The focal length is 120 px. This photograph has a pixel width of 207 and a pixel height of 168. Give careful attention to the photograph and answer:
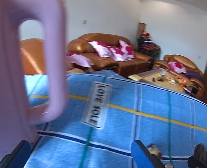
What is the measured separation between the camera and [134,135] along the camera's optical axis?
0.189 meters

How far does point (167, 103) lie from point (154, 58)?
3738 millimetres

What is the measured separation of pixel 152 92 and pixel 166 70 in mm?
3028

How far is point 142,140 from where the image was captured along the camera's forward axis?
0.186m

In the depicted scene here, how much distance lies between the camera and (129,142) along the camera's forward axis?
17.9 cm

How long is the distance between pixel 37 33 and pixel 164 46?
12.068 ft

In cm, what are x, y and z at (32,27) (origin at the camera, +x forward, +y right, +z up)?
(160.5, -107.8, 99.6)

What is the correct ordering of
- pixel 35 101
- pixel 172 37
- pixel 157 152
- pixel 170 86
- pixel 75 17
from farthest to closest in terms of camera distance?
pixel 172 37 → pixel 75 17 → pixel 170 86 → pixel 35 101 → pixel 157 152

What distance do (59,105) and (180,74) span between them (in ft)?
10.651

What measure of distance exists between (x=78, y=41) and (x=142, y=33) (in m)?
2.422

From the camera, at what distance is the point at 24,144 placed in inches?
3.01

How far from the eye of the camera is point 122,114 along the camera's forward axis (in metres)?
0.211

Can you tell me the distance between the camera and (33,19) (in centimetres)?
9.3

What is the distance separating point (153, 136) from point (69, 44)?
233.6 centimetres

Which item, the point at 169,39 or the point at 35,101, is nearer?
the point at 35,101

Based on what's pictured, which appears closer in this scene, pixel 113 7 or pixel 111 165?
pixel 111 165

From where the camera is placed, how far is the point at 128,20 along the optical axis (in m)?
3.397

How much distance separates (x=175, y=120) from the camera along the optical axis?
22.0 cm

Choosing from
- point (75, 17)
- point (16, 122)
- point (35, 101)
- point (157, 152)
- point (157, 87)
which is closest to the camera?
point (16, 122)

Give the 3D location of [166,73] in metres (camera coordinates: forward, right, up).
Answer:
(1.956, 1.121, 0.231)

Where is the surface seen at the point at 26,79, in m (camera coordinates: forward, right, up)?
(0.276, -0.199, 0.019)

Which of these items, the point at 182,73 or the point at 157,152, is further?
the point at 182,73

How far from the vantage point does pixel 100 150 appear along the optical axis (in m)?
0.158
